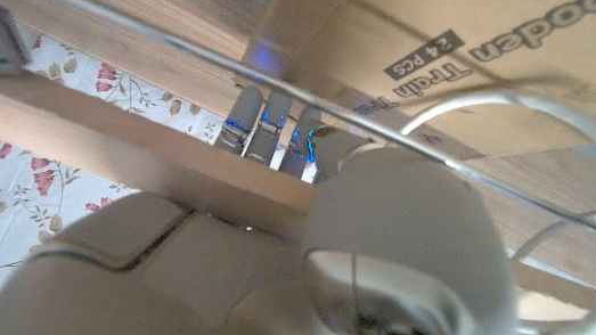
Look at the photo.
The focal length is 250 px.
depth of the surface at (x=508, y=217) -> 15.0 inches.
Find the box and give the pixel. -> (x=456, y=64)
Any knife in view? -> No.
